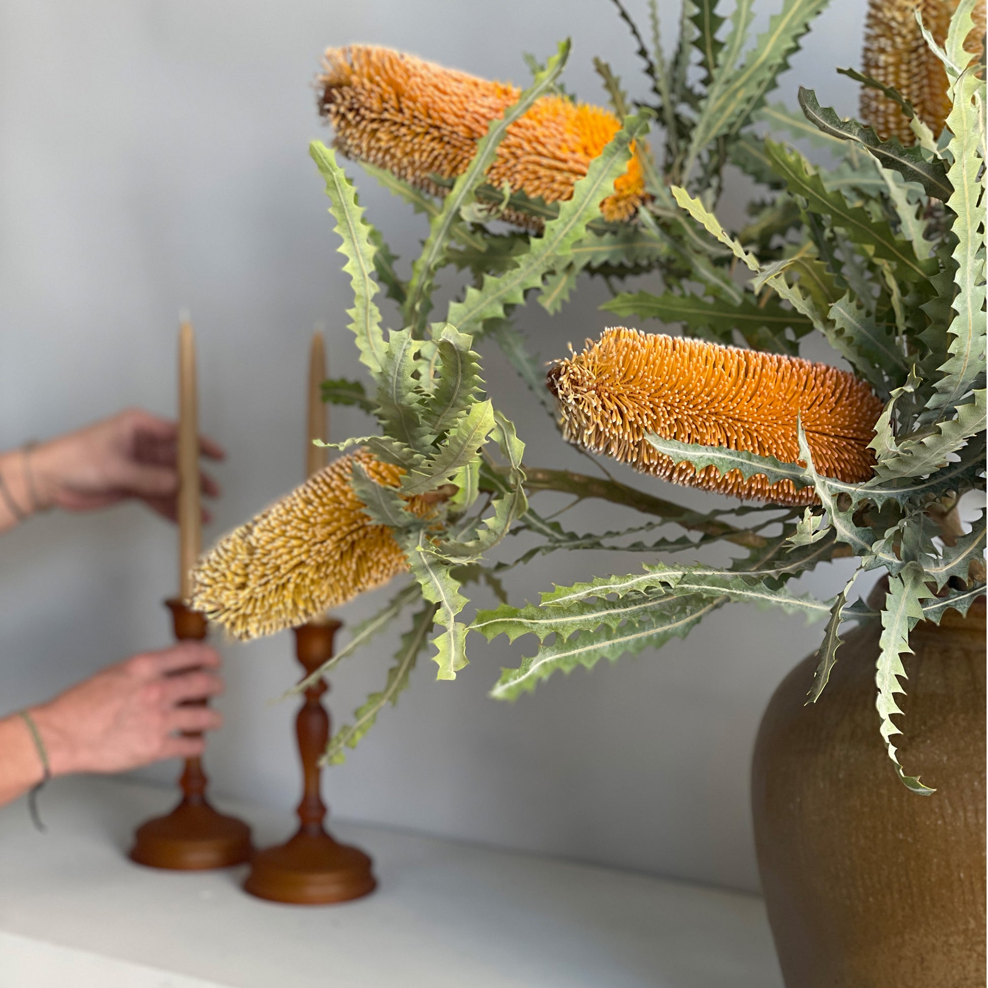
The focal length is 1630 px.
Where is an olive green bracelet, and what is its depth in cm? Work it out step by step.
Position in the image: (43, 766)
Edges: (27, 711), (41, 832)
Span in pixels = √((41 - 27)² + (832 - 711)²) = 122 px
Actual span ≈ 9.2 cm
Depth = focal length · actual span / span in pixels = 1630 · 9.2 / 122 = 122.9 cm
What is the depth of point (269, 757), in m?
1.386
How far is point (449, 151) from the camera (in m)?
0.942
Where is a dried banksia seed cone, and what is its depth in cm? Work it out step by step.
Position in the image: (713, 410)
Edges: (550, 384), (874, 434)
Span in pixels = √((874 - 550)² + (434 - 384)²) = 328 px
Actual span ≈ 16.2 cm
Depth = focal length · actual span / span in pixels = 1630 · 16.2 / 328 = 80.5 cm
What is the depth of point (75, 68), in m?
1.467
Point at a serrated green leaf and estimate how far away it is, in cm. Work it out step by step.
Position in the image: (468, 191)
Edges: (405, 319), (567, 38)
Span in pixels = √((567 - 405)² + (319 - 38)²) = 324 px
Actual span ≈ 18.0 cm
Depth = focal length · actual span / span in pixels = 1630 · 18.0 / 324 = 90.6 cm
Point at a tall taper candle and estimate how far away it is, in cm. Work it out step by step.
Position in the image: (188, 463)
Edges: (188, 323), (188, 598)
Span in pixels = 598 - 323 = 275 px
Actual span ≈ 21.2 cm
Depth = focal length · actual span / span in pixels = 1630 · 21.2 / 275 = 125.7 cm
